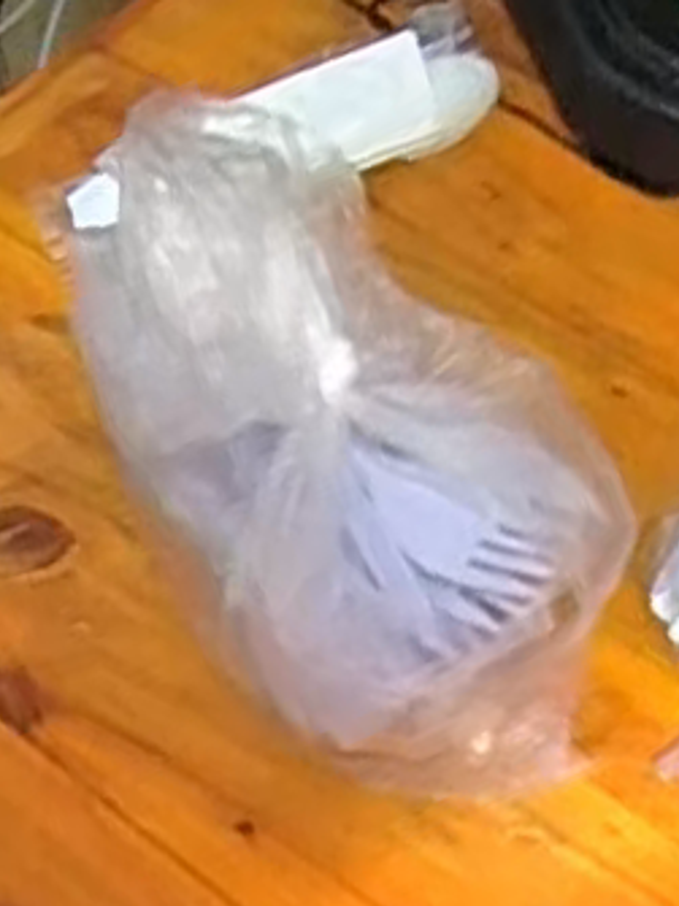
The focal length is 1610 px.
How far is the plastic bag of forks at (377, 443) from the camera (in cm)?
43.1
